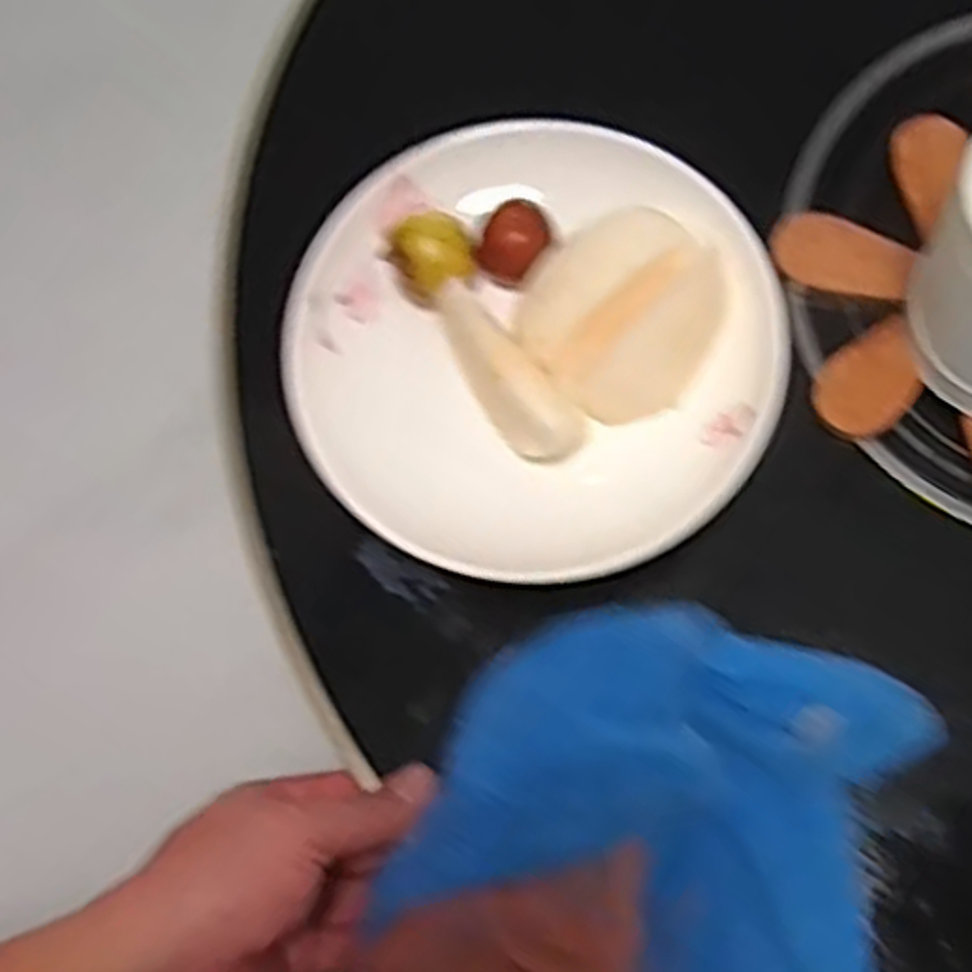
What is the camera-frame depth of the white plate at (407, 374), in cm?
49.2
